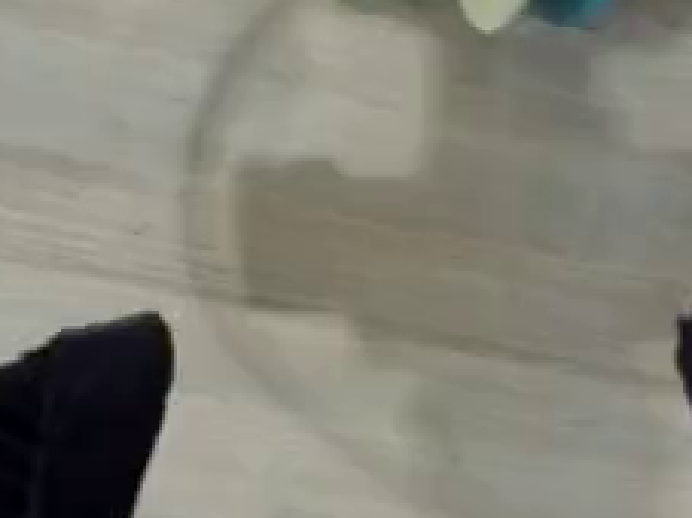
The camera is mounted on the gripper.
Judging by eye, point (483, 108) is 437 millimeters from the camera.
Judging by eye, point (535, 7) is 373 millimeters from the camera.
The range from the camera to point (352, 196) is 441 millimeters.
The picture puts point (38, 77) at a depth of 428 millimeters.
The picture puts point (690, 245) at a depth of 451 millimeters.
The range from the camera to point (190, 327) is 448 millimeters.
